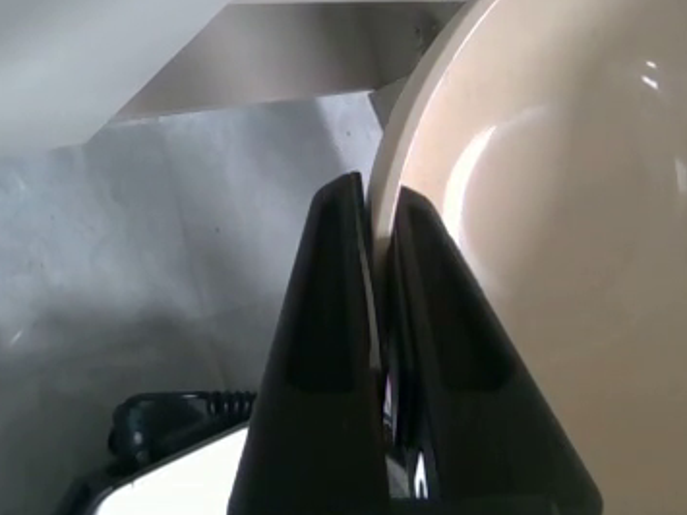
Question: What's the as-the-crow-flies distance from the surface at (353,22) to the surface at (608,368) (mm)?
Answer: My estimate is 673 mm.

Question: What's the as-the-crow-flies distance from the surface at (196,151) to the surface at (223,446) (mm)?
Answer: My estimate is 365 mm.

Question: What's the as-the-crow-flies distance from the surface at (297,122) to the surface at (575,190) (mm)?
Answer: My estimate is 681 mm.

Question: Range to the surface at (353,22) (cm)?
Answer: 76.8 cm from the camera.

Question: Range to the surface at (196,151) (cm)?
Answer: The surface at (196,151) sits about 74.0 cm away.

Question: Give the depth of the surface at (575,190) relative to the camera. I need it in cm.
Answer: Depth: 17.7 cm.

